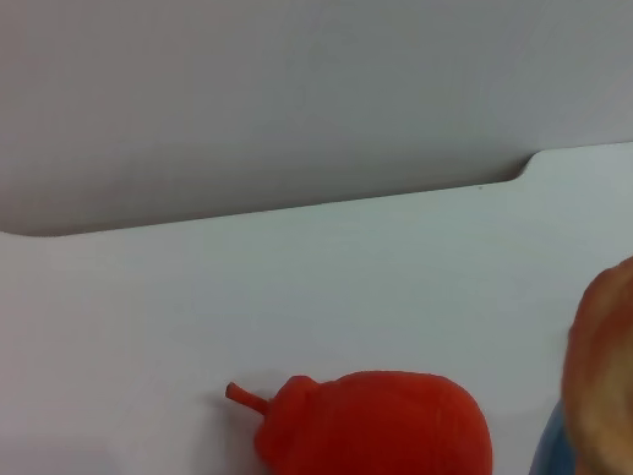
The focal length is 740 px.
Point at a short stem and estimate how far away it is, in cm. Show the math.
Position in the image: (246, 397)
Edge pixels: (226, 388), (267, 410)
Size in the image = sqrt((267 - 226)^2 + (410 - 388)^2) = 47 px
True size: about 1.8 cm
Distance = focal length * true size / size in the image = 740 * 1.8 / 47 = 28.3 cm
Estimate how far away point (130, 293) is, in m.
0.323
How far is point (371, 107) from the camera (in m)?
0.396
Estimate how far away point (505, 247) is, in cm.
44.3
